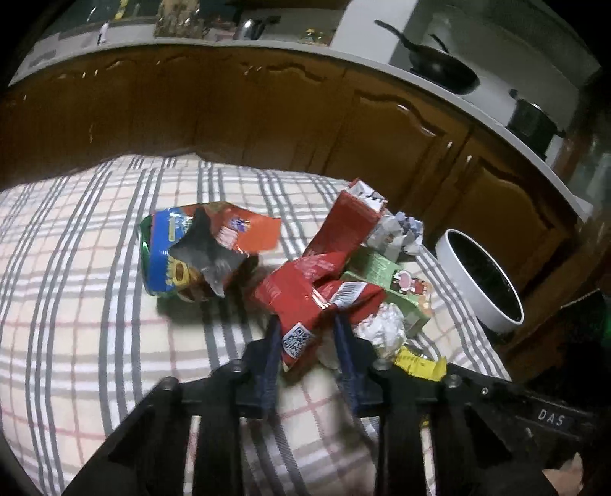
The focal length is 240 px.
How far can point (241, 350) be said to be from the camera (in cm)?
14.3

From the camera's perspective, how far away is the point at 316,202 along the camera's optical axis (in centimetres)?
29.0

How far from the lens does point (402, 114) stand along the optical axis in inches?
22.96

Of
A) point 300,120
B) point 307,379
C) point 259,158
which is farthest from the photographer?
point 259,158

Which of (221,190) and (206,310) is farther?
(221,190)

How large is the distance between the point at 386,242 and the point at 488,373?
0.18m

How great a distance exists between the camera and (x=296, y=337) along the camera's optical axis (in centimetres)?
11.6

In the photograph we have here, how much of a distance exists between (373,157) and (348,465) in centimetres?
78.2

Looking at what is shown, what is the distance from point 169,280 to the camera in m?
0.12

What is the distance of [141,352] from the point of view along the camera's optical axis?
0.12m

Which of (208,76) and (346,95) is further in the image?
(208,76)

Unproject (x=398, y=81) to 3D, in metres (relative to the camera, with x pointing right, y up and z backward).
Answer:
(0.261, 0.556, -0.532)

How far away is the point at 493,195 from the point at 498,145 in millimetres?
153

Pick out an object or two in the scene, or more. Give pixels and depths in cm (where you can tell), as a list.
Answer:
- crumpled red foil snack bag (306,301): 11.9 cm
- checked tabletop (76,305)

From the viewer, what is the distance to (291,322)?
11.7 centimetres

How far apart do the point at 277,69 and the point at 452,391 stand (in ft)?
3.47

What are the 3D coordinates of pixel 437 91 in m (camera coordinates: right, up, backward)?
(0.352, 0.488, -0.473)

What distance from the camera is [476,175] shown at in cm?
54.7
